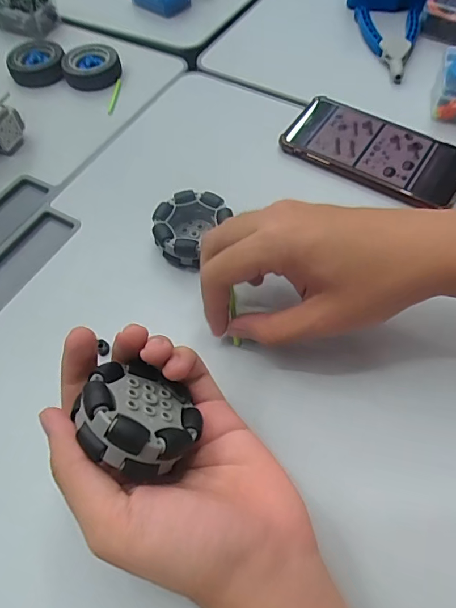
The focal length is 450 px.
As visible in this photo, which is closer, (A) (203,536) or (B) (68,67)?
(A) (203,536)

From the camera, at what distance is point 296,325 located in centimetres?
26.6

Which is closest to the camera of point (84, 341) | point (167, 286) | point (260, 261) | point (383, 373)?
point (84, 341)

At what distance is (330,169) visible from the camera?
392mm

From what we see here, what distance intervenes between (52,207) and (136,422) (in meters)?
0.248

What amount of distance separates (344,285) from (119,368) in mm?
130

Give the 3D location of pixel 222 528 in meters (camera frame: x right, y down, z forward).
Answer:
(-0.003, 0.095, 0.189)

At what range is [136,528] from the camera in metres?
0.182

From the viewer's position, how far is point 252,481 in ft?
0.708

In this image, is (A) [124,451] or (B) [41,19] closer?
(A) [124,451]

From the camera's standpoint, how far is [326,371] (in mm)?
304

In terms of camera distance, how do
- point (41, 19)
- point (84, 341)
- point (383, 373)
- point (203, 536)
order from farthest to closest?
1. point (41, 19)
2. point (383, 373)
3. point (84, 341)
4. point (203, 536)

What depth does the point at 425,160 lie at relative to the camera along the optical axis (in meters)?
0.385

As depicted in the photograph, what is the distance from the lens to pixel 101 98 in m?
0.462

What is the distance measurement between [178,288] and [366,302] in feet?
0.468

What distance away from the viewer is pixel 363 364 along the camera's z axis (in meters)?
0.304

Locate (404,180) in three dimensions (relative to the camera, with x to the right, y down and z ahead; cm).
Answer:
(15.0, -10.4, 37.8)

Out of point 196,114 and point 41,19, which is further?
point 41,19

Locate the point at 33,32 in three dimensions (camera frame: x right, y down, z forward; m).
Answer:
(-0.229, -0.319, 0.524)

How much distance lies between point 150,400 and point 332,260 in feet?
0.400

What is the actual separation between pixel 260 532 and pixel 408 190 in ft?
0.980

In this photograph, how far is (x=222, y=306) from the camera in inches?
11.16

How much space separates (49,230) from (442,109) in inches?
14.58
